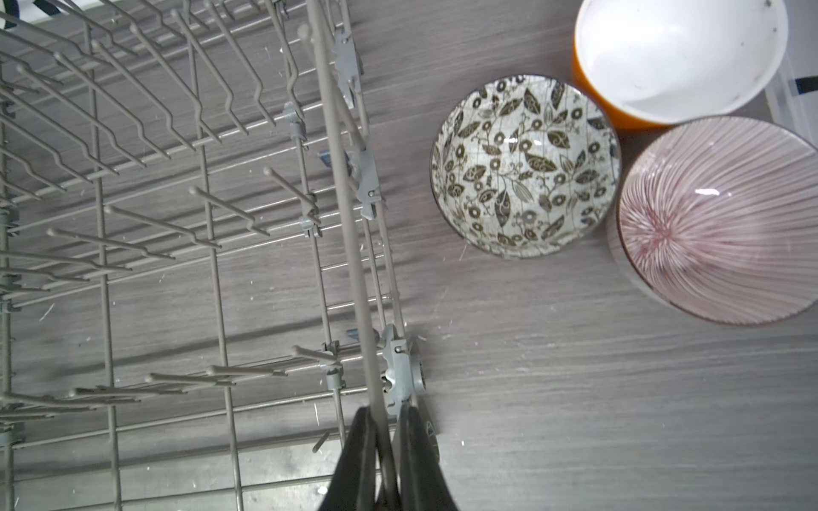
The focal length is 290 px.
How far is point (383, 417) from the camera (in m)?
0.08
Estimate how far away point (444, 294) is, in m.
0.24
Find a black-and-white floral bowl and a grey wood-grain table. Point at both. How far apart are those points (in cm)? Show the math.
Black-and-white floral bowl: at (527, 165), depth ≈ 22.6 cm
Grey wood-grain table: at (575, 398), depth ≈ 21.5 cm
Offset across the image ≈ 17.0 cm
Depth offset = 22.6 − 21.5 = 1.1 cm
Straight-line distance = √(offset across the image² + depth offset²) = √(17.0² + 1.1²) = 17.0 cm
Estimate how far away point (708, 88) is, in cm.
19.1
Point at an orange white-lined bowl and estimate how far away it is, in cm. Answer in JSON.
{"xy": [681, 57], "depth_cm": 20.9}
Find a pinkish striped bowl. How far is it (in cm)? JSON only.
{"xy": [721, 221], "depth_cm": 19.5}
